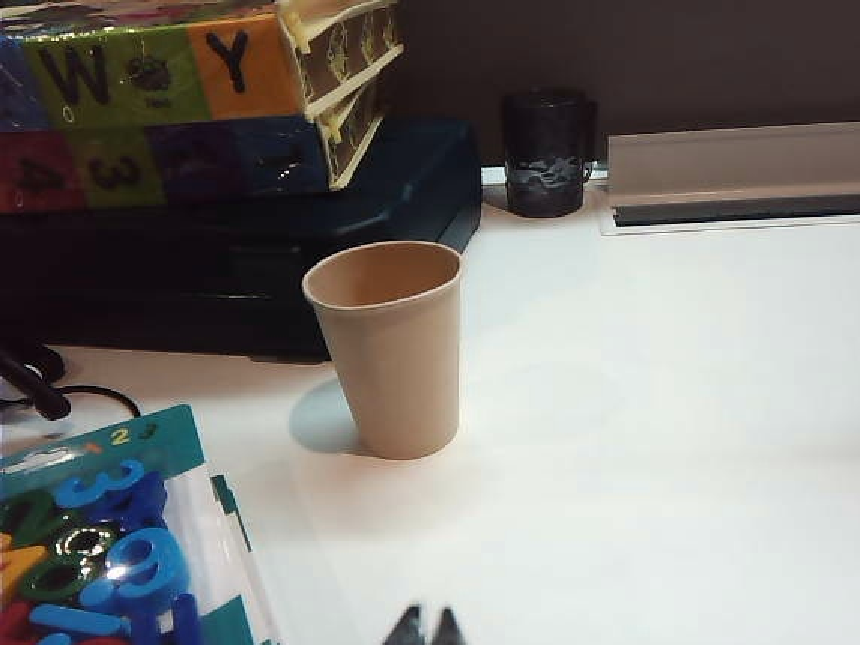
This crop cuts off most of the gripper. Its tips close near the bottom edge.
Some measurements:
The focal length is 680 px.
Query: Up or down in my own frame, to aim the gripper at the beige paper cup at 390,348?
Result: Down.
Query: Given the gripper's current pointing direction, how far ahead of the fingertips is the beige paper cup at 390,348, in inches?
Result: Roughly 8.1 in.
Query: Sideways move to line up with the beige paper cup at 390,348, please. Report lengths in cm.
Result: 3.9 cm to the left.
